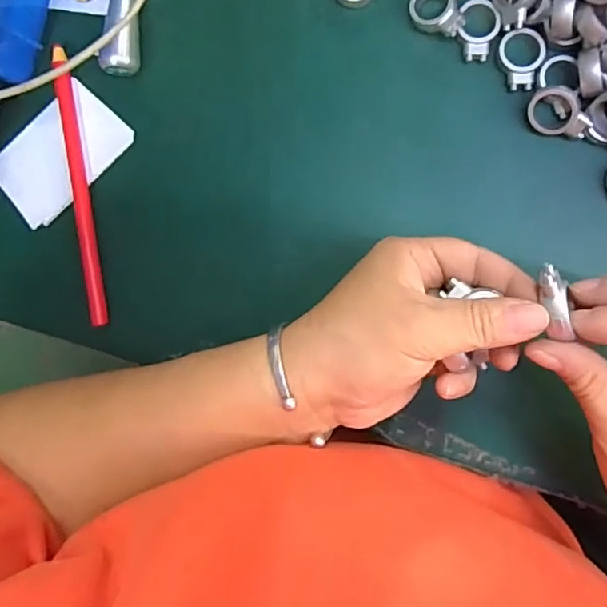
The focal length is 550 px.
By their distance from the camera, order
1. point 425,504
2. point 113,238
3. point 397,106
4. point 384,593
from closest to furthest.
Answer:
1. point 384,593
2. point 425,504
3. point 397,106
4. point 113,238

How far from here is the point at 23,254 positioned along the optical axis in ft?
1.16

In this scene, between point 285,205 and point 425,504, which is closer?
point 425,504

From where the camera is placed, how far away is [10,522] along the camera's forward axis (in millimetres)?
223

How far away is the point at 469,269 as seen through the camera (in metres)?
0.24

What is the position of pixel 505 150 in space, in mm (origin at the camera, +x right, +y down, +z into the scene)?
(117, -89, 301)

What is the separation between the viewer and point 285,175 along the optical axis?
32.0 centimetres

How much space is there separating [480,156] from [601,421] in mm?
156

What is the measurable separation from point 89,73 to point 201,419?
0.723 ft

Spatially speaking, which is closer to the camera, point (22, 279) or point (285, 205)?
point (285, 205)

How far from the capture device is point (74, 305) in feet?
1.13

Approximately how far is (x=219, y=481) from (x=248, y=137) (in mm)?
192

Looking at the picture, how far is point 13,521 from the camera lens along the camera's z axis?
0.23 meters

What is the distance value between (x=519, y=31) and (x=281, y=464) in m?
0.25

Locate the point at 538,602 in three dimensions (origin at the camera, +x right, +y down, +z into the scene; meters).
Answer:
(0.091, 0.112, 0.225)

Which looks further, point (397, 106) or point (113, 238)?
point (113, 238)

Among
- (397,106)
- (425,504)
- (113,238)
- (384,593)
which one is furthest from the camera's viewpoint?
(113,238)

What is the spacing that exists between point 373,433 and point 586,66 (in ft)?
0.76

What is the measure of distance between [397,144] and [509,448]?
0.600 ft

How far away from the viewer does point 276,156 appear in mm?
320

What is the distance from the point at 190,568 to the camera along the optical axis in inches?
7.25

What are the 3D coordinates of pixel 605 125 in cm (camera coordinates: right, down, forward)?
(16.5, -9.7, 27.6)

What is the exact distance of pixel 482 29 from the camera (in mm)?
291
